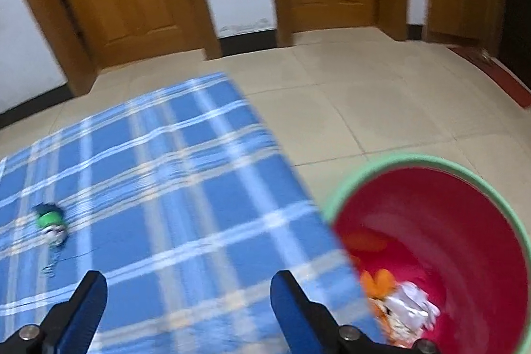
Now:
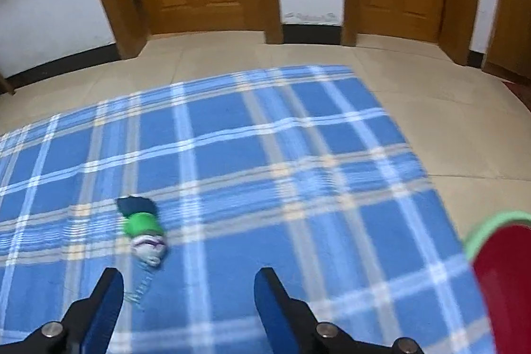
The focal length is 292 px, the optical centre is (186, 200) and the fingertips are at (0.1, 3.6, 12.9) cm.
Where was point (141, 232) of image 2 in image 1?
[47, 225]
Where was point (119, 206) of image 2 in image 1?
[36, 212]
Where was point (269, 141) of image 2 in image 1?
[141, 149]
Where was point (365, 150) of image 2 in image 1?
[216, 138]
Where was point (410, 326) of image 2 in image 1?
[244, 263]
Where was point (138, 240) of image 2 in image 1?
[45, 230]
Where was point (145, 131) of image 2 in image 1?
[61, 159]
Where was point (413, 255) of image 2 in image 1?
[248, 209]
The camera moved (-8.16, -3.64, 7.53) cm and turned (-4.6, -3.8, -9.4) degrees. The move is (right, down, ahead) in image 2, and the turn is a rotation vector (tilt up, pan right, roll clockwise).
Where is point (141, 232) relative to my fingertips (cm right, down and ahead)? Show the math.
Match in image 1: (47, 225)
Lens distortion: too large to triangulate
Depth ≈ 17.5 cm
Right of the camera = (x - centre x) * depth / focal length = (141 - 186) * 17.5 / 292 = -2.7 cm
Down from the camera = (y - centre y) * depth / focal length = (232 - 200) * 17.5 / 292 = 1.9 cm
Offset = (right, down, depth) - fingertips = (-2.7, 1.9, 17.5) - (0.1, 3.6, 12.9) = (-2.8, -1.7, 4.6) cm
Would the fingertips close on that exact spot? no
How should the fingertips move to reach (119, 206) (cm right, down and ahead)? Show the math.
Match in image 1: (36, 212)
Lens distortion: too large to triangulate
Depth ≈ 18.5 cm
Right of the camera = (x - centre x) * depth / focal length = (119 - 186) * 18.5 / 292 = -4.2 cm
Down from the camera = (y - centre y) * depth / focal length = (206 - 200) * 18.5 / 292 = 0.4 cm
Offset = (right, down, depth) - fingertips = (-4.2, 0.4, 18.5) - (0.1, 3.6, 12.9) = (-4.3, -3.2, 5.6) cm
Would the fingertips close on that exact spot? no
